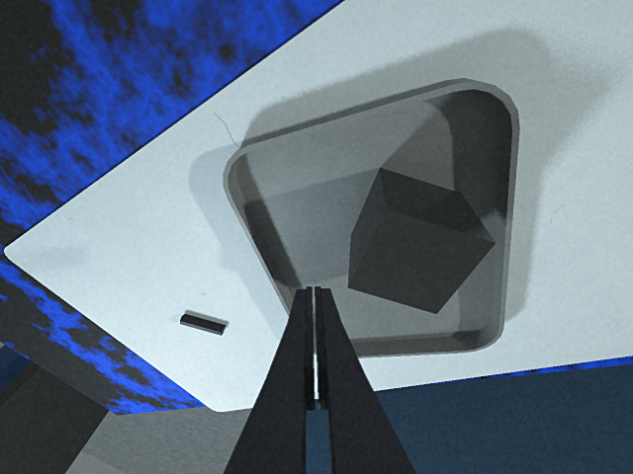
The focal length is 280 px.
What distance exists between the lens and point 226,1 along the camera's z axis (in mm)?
125

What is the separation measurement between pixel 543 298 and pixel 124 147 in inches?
11.71

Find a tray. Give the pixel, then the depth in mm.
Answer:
(332, 186), 163 mm

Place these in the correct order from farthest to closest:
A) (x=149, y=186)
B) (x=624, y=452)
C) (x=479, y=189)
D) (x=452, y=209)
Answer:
(x=624, y=452), (x=149, y=186), (x=479, y=189), (x=452, y=209)

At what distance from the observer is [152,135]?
16.6cm

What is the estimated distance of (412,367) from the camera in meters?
0.258

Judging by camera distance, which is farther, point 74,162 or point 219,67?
point 74,162

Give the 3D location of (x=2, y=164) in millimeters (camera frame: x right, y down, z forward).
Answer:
(-220, -51, 193)

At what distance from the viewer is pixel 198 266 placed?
0.722ft

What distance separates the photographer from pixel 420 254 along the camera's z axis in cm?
12.3

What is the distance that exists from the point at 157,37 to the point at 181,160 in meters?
0.062

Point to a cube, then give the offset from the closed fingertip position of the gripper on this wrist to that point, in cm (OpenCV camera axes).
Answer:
(414, 242), offset (4.4, -1.9, 3.0)

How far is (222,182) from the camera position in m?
0.175

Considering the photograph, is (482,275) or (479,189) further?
(482,275)

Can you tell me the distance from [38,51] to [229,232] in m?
0.140

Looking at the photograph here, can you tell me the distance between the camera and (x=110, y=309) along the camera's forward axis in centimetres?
27.1

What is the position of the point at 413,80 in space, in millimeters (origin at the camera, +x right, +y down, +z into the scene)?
(46, -74, 130)

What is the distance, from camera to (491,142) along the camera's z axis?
0.138 metres

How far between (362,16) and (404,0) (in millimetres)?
17
